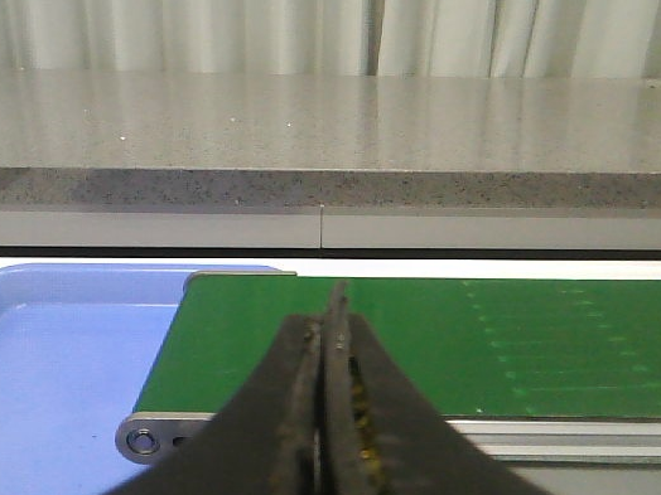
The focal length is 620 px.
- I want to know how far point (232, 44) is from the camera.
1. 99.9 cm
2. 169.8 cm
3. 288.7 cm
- 1. 99.9 cm
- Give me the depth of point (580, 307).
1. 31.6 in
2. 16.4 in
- 2. 16.4 in
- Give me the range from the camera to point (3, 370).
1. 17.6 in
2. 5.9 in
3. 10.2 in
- 1. 17.6 in
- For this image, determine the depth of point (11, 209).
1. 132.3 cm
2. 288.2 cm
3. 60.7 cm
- 3. 60.7 cm
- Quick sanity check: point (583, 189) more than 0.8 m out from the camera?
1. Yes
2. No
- 2. No
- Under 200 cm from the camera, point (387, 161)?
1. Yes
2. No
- 1. Yes
